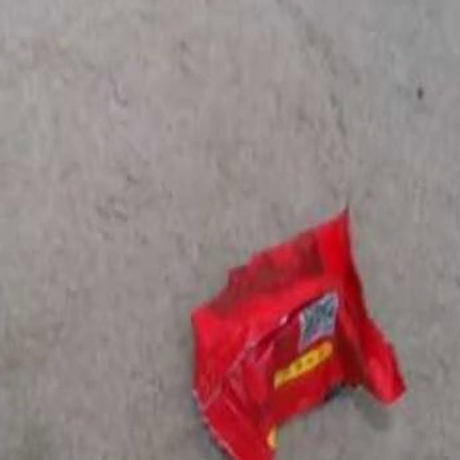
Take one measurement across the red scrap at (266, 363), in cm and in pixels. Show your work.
Physical size ≈ 5.7 cm
Endpoints: (197, 401), (368, 310)
Size in the image = √((368 - 197)² + (401 - 310)²) = 194 px
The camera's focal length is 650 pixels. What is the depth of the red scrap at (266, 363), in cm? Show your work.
Depth = focal length · physical size / size in the image = 650 · 5.7 / 194 = 19.1 cm
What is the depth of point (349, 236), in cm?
20.6
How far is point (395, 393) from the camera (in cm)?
19.5
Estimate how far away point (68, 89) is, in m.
0.218
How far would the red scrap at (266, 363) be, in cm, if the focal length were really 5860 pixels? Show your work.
Depth = focal length · physical size / size in the image = 5860 · 5.7 / 194 = 172.2 cm
